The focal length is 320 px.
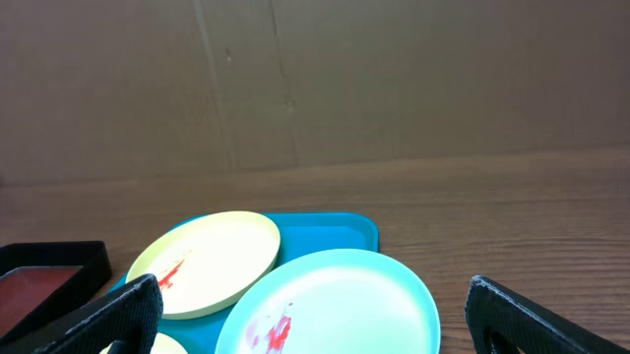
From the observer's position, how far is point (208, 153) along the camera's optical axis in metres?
0.682

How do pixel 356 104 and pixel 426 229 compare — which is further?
pixel 356 104

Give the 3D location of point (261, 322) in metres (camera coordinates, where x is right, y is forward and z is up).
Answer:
(-0.048, 0.299, -0.138)

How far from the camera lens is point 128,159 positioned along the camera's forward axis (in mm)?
725

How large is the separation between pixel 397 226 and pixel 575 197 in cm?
23.9

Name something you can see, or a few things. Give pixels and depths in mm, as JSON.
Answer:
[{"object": "blue plate", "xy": [335, 300], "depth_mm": 308}]

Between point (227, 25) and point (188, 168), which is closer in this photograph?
point (227, 25)

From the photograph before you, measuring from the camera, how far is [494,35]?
50.0 cm

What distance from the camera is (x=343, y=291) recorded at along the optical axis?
12.43 inches

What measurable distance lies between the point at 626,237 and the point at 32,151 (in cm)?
110.6

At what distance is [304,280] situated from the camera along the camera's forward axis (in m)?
0.331

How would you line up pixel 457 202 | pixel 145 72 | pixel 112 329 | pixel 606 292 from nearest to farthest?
pixel 112 329 < pixel 606 292 < pixel 457 202 < pixel 145 72

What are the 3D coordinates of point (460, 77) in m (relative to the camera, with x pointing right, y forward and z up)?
(0.248, 0.533, 0.166)

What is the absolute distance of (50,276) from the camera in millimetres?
422

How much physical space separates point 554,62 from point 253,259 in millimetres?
546

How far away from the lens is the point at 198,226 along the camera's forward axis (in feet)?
1.493

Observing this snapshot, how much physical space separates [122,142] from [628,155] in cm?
94.0

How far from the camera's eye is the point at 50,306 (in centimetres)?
33.1
